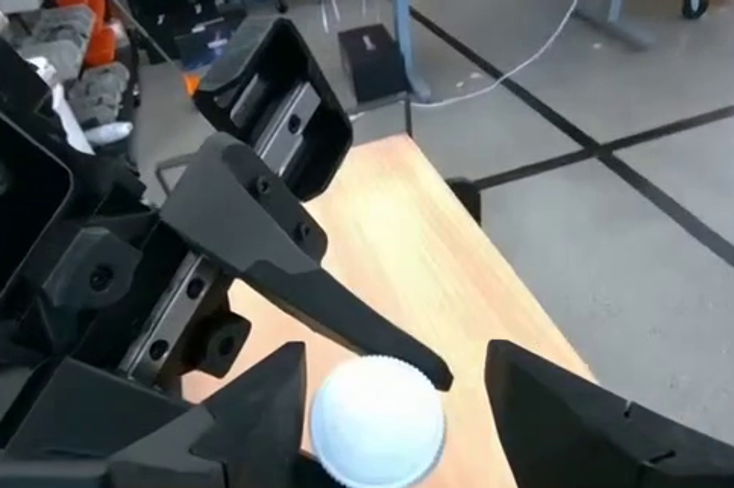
<question>Where along the depth axis is the white cap, counting from the camera? Answer in inches.</question>
<answer>3.8 inches.</answer>
<question>Estimate how far the white cap sits to the left or right of the gripper tips. Answer in inches.</question>
<answer>Left by 0.2 inches.</answer>
<question>up or down, tool frame, gripper line to the white cap, how far
Answer in inches.</question>
<answer>Down by 0.2 inches.</answer>
